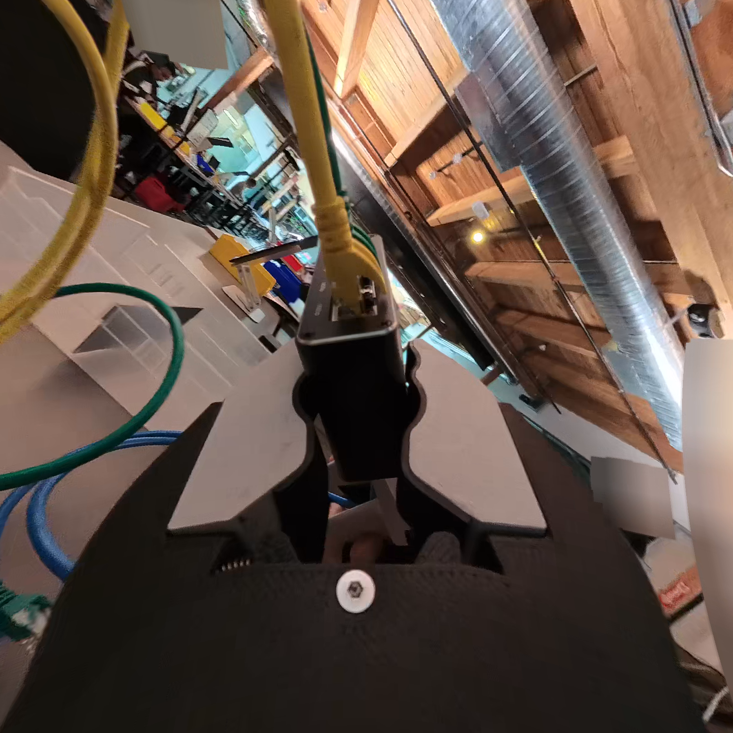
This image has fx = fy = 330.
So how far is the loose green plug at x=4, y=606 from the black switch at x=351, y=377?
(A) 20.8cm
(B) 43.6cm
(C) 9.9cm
A
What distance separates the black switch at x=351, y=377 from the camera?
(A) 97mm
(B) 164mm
A
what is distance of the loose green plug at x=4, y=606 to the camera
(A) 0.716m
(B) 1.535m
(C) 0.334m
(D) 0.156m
D
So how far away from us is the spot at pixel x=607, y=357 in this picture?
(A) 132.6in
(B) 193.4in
A
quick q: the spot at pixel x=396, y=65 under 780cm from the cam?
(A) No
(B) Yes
B
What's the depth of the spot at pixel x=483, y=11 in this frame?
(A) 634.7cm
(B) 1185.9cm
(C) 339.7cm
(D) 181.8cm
D
